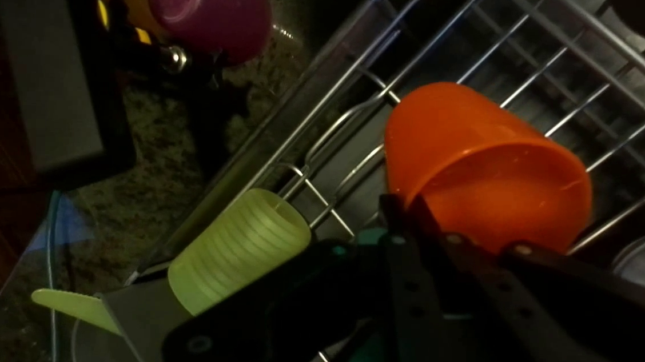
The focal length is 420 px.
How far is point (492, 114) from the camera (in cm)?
16.7
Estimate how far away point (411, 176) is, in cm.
15.9
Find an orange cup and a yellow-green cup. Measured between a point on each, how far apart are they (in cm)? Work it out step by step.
Orange cup: pixel (501, 181), depth ≈ 19.3 cm
Yellow-green cup: pixel (257, 234), depth ≈ 27.7 cm
Gap in the image plane ≈ 13.0 cm
Depth gap = 27.7 - 19.3 = 8.4 cm
Distance = √(gap in the image plane² + depth gap²) = √(13.0² + 8.4²) = 15.5 cm
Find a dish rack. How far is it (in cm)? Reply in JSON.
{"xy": [549, 80], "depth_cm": 26.3}
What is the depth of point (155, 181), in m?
0.450
